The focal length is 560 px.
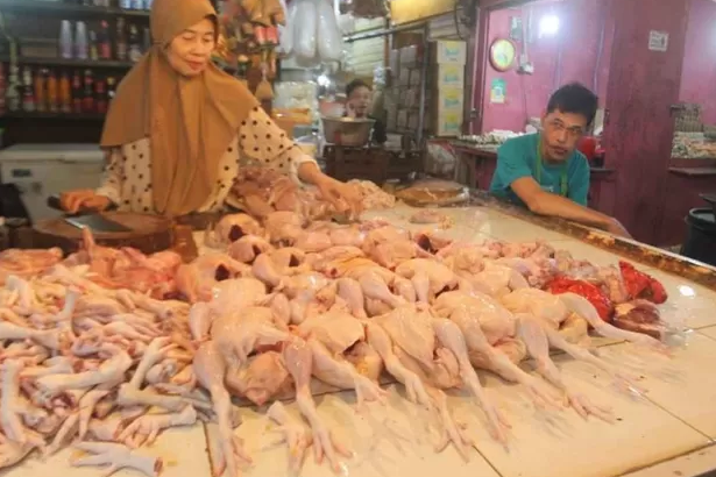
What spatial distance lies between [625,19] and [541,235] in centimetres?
349

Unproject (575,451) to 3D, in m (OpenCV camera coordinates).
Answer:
(0.38, 0.37, 0.97)

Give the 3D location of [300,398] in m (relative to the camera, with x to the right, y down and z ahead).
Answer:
(-0.10, 0.29, 1.03)

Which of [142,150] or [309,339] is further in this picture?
[142,150]

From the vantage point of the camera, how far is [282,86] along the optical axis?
567cm

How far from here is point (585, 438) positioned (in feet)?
3.29

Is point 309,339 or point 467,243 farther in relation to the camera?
point 467,243

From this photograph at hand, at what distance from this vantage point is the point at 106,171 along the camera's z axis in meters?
2.58

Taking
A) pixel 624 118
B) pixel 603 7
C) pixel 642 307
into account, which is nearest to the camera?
pixel 642 307

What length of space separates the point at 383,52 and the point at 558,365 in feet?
24.5

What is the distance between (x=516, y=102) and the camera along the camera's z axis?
23.8ft

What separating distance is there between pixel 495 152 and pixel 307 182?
351cm

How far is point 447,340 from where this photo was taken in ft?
3.80

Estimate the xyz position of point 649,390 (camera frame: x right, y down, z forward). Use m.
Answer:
(0.61, 0.32, 1.16)

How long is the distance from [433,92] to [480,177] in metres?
1.43

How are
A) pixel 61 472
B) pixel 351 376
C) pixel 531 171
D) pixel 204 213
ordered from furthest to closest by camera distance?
1. pixel 531 171
2. pixel 204 213
3. pixel 351 376
4. pixel 61 472

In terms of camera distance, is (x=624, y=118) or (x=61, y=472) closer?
(x=61, y=472)

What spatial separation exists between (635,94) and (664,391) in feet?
14.8

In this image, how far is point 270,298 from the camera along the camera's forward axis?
4.28 ft

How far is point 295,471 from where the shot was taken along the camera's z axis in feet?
2.96

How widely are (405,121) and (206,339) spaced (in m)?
6.36

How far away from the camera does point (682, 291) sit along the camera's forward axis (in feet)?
5.71

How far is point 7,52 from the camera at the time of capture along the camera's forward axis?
14.8 feet
